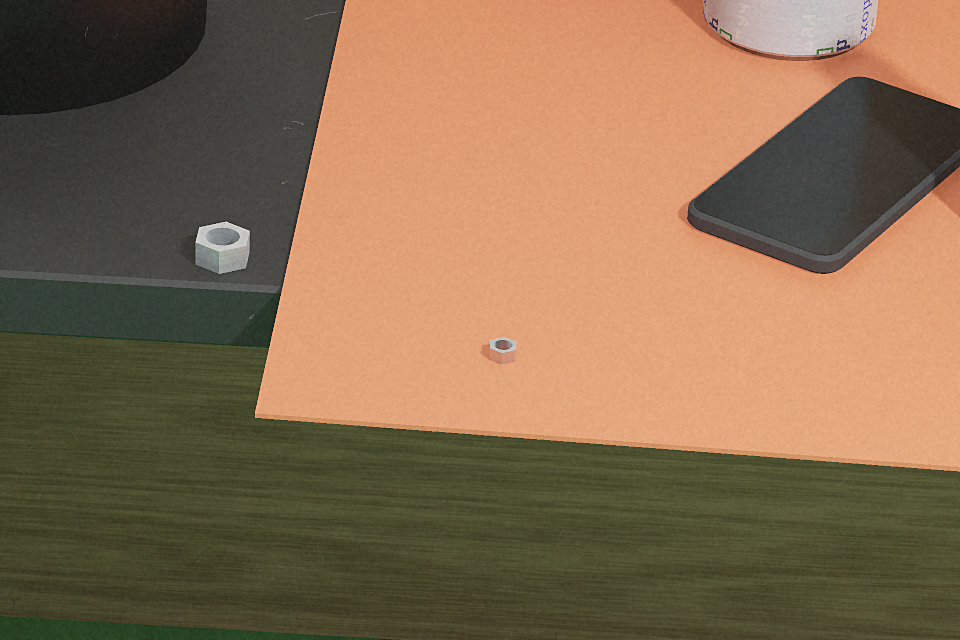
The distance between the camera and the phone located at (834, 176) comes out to 1.45 m.
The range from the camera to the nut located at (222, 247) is 1.38 m.
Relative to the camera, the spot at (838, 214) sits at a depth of 1.42 m.
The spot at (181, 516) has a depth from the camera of 2.29 m.
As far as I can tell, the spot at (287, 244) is 1.41 m from the camera.
